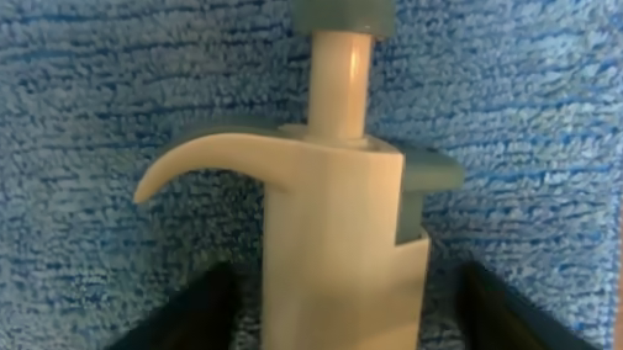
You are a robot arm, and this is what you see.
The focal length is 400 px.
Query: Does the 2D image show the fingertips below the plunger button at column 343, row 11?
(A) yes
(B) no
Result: (A)
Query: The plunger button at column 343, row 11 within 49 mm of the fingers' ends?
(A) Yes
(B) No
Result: (B)
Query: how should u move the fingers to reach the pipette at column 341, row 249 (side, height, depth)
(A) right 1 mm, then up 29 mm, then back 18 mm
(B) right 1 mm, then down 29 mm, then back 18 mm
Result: (A)
